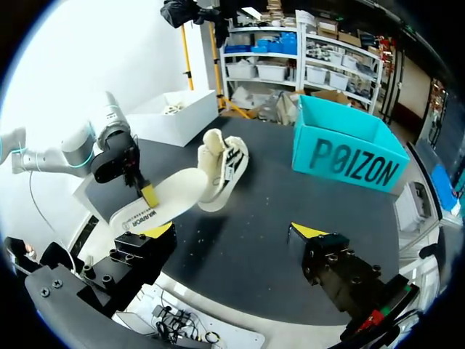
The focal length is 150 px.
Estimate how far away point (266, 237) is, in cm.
30.8
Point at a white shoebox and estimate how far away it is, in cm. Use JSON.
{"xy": [176, 129], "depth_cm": 51.9}
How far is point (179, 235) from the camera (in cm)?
32.2
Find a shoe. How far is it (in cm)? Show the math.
Location: (233, 158)
Endpoints: (197, 164), (237, 180)
Size in pixels = √((237 − 197)² + (180 − 164)²) = 43 px
Actual size ≈ 11.4 cm
Distance from the camera = focal length × actual size / size in pixels = 150 × 11.4 / 43 = 39.8 cm
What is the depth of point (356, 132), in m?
0.488
